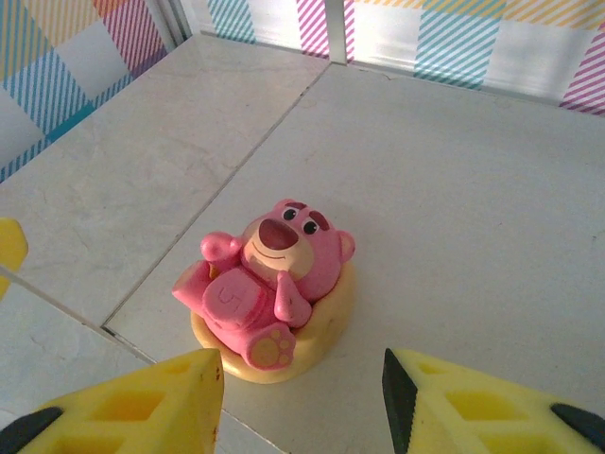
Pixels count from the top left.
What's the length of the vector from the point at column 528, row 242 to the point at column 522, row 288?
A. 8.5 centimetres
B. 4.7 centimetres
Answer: B
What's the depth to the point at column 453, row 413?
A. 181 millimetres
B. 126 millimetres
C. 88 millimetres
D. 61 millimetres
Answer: D
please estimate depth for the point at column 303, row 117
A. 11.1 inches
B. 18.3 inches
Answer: B
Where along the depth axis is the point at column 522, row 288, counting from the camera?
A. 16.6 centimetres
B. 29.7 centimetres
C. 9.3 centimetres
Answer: B
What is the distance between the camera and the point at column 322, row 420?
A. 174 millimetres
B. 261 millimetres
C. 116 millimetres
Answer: B
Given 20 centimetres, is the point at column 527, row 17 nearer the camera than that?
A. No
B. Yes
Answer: A
